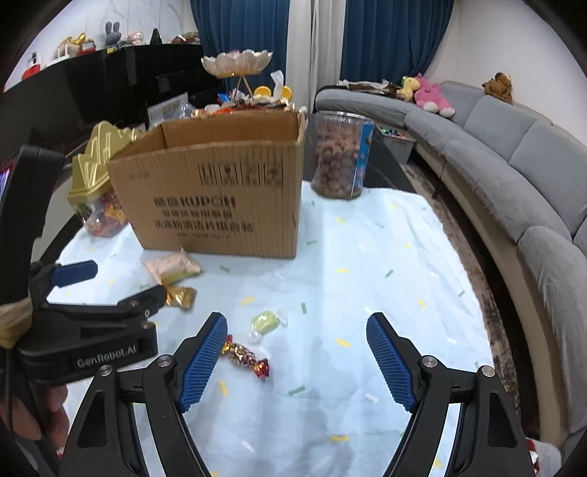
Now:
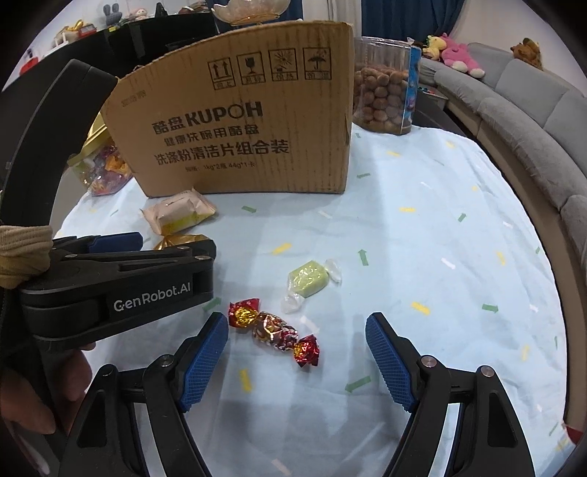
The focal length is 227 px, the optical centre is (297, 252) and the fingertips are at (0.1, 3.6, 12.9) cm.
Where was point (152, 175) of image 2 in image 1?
[149, 233]
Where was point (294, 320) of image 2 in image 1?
[255, 349]
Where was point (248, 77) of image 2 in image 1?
[226, 180]
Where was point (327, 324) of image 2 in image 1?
[277, 352]
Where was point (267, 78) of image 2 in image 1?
[239, 182]
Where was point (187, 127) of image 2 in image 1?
[180, 206]
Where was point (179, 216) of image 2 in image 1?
[174, 272]
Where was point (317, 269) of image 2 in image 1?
[271, 316]
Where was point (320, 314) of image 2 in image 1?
[272, 346]
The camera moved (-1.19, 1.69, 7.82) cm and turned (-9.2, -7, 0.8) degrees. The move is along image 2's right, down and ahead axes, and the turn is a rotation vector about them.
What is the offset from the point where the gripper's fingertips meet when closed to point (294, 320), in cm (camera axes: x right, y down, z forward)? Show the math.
Match in image 1: (255, 349)
Lens distortion: too large to triangulate
Estimated depth ≈ 14.0 cm
Right of the camera = (x - centre x) · depth / focal length = (294 - 297) · 14.0 / 227 = -0.2 cm
Down from the camera = (y - centre y) · depth / focal length = (320 - 252) · 14.0 / 227 = 4.2 cm
From the fingertips = (right, down, depth) - fingertips = (-0.2, 4.2, 14.0) - (0.1, 3.6, 12.9) = (-0.3, 0.6, 1.1) cm
Between the fingers? maybe
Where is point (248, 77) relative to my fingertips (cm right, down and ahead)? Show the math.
Match in image 1: (226, 180)
Lens distortion: too large to triangulate
Estimated depth ≈ 11.5 cm
Right of the camera ≈ -3.2 cm
Down from the camera ≈ -11.6 cm
From the fingertips = (right, down, depth) - fingertips = (-3.2, -11.6, 11.5) - (0.1, 3.6, 12.9) = (-3.3, -15.2, -1.4) cm
Between the fingers? no
